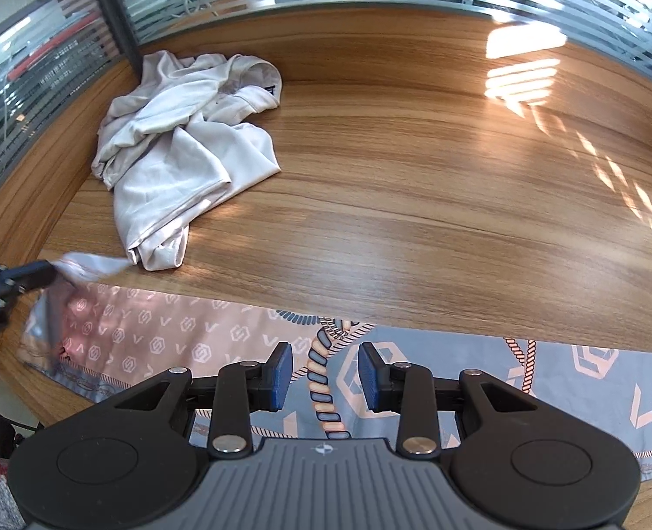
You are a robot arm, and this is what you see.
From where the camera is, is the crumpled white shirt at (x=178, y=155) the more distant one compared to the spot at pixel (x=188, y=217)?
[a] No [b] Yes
b
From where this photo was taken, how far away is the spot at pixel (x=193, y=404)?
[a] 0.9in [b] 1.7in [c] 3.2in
c
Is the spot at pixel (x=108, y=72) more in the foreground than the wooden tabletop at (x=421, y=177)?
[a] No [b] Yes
a
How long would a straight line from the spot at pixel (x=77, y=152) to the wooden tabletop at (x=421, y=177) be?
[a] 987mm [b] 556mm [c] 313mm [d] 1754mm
b
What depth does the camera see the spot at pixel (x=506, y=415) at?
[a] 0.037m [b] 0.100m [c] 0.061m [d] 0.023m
c
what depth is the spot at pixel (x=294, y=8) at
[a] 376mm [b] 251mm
a
